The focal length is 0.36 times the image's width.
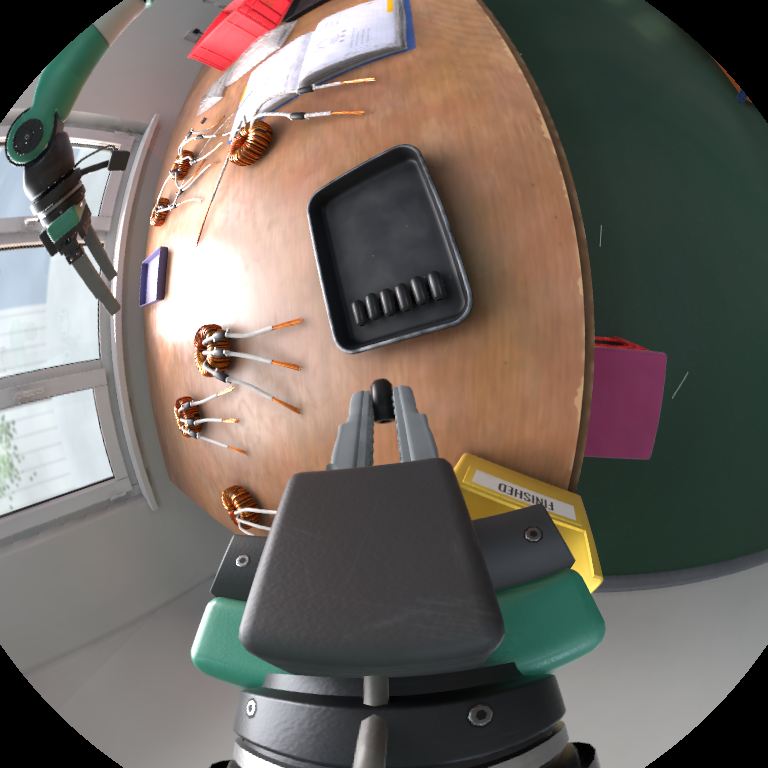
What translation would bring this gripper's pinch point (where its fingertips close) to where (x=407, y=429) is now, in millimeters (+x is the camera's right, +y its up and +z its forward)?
(11, -9, -50)

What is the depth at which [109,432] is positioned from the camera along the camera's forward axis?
0.697 metres

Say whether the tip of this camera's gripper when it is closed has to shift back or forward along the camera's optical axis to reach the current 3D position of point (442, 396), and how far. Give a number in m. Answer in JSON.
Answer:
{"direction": "forward", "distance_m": 0.118}

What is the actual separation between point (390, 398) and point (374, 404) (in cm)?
1.0

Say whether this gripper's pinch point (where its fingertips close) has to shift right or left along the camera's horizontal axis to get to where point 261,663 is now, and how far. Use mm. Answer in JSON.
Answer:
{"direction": "left", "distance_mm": 21}

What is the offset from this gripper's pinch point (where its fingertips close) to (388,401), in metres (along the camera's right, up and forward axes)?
(0.003, 0.000, -0.006)

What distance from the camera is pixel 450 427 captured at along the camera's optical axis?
28.8cm

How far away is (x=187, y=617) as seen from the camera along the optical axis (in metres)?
0.692

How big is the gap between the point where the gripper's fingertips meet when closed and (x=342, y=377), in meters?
0.181

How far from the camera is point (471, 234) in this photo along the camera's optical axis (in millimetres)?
242

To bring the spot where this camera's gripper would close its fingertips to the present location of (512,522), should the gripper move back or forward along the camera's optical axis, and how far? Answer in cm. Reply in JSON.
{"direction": "back", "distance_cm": 11.4}

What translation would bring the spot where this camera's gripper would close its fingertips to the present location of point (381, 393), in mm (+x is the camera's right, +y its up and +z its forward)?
(-1, 5, -5)

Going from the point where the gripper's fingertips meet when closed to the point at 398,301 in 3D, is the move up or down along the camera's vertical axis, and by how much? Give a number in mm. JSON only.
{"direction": "up", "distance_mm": 94}

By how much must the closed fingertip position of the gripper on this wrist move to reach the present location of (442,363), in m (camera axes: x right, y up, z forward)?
(0.060, 0.031, 0.112)

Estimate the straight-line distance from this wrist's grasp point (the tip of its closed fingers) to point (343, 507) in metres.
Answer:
0.129

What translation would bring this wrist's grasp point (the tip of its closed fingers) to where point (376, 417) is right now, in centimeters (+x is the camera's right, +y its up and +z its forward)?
(-0.4, -0.9, -0.7)

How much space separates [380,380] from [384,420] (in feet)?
0.080

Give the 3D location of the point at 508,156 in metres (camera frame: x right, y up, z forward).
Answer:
(0.130, 0.237, 0.203)

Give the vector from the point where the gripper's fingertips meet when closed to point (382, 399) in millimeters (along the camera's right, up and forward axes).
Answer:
(0, 1, -7)
